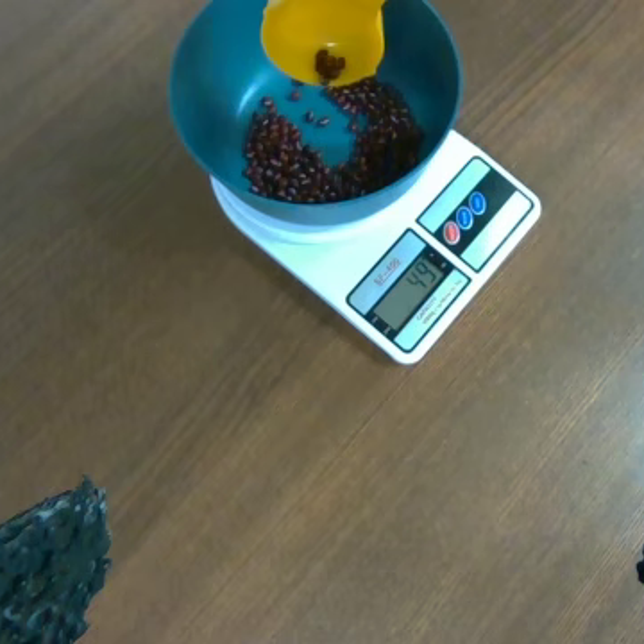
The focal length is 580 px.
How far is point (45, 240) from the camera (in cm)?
41.7
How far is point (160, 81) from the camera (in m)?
0.453
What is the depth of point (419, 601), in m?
0.355
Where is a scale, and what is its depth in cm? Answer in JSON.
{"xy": [398, 267], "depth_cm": 39.1}
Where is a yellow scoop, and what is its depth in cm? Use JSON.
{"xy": [306, 25], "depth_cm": 30.1}
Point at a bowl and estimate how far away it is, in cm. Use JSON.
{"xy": [224, 74], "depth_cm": 37.6}
